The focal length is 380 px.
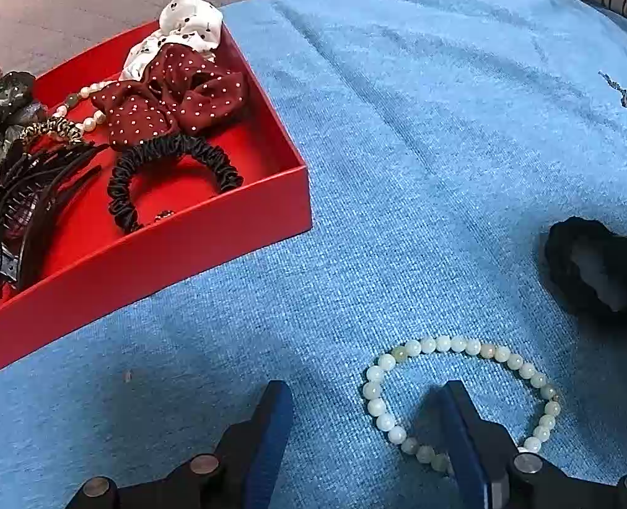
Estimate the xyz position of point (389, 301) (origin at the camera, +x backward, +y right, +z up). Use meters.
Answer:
(-0.138, 0.028, -0.017)

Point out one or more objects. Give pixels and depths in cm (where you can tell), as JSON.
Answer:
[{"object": "black hair tie", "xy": [166, 170]}, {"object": "dotted red scrunchie", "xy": [172, 102]}, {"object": "pearl strand", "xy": [85, 108]}, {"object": "red tray", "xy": [122, 275], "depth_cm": 13.5}, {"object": "held scrunchie", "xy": [587, 275], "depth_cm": 13.0}, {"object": "pale bead bracelet", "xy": [458, 344]}]

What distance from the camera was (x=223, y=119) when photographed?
186 millimetres

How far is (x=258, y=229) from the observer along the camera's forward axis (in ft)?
0.483

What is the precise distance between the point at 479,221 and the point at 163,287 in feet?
0.453

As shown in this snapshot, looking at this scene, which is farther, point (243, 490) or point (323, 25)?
point (323, 25)

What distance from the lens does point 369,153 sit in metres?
0.184

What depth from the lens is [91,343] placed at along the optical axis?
0.139m

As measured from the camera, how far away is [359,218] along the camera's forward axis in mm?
161

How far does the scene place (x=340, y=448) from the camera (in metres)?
0.109

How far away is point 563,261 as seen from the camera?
13.3cm

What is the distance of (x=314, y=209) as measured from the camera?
0.167m

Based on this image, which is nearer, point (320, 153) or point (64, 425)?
point (64, 425)

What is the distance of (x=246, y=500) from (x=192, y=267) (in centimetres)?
10.0

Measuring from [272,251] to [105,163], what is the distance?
0.424 feet

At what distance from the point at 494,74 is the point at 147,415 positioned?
0.906ft

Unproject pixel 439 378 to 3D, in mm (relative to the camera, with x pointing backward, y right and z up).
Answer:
(-118, 42, -42)

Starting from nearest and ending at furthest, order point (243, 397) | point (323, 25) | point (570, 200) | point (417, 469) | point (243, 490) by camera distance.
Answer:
point (243, 490)
point (417, 469)
point (243, 397)
point (570, 200)
point (323, 25)
